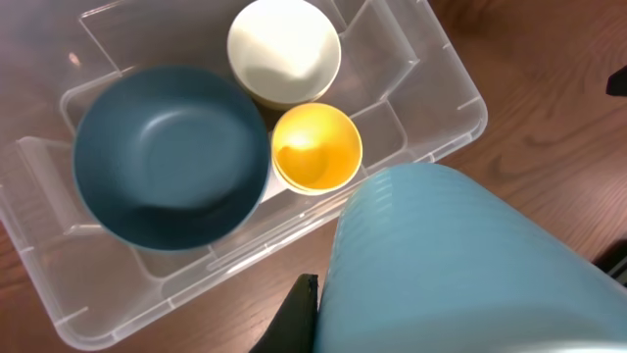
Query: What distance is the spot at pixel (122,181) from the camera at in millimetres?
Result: About 312mm
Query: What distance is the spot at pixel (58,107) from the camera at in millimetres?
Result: About 358mm
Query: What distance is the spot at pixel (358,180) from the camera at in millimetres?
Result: About 401mm
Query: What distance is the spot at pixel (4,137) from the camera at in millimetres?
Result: About 254mm
